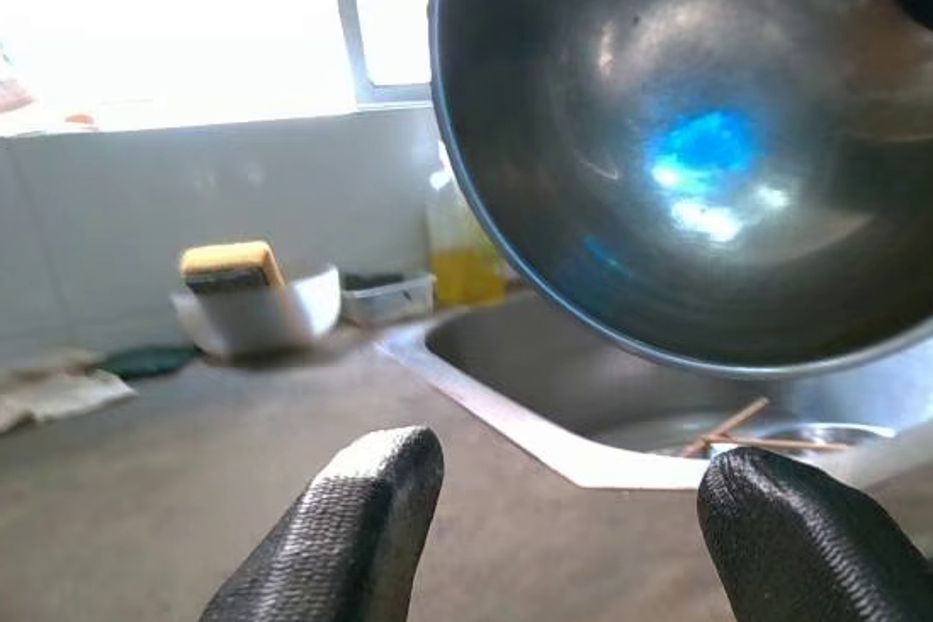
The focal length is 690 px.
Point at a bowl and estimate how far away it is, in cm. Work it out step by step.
Position in the image: (269, 318)
Endpoints: (184, 329), (340, 303)
Size in the image = √((340 - 184)² + (329 - 303)²) = 158 px
Actual size ≈ 12.7 cm
Distance = focal length × actual size / size in the image = 690 × 12.7 / 158 = 55.5 cm
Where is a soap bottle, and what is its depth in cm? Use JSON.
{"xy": [469, 267], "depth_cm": 66.3}
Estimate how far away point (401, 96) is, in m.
0.750
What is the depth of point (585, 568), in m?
0.228
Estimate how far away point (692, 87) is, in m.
0.189
